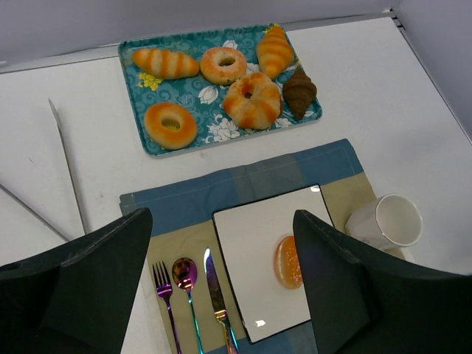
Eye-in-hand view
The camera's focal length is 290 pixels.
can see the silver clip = no
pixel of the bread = x=287, y=261
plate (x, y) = x=251, y=244
